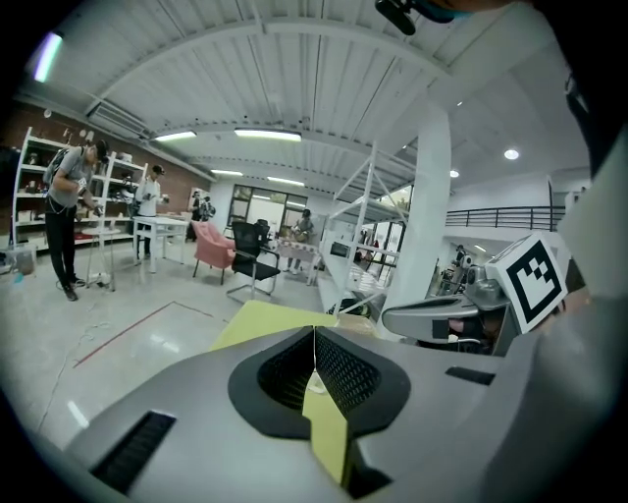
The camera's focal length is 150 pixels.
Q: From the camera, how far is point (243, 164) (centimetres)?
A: approximately 419.5 centimetres
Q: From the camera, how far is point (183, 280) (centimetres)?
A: approximately 176.2 centimetres
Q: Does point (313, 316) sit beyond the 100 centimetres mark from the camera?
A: no
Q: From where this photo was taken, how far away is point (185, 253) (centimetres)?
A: approximately 279.1 centimetres
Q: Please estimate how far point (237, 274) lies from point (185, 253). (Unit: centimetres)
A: approximately 158.6 centimetres
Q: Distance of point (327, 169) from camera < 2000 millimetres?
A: no
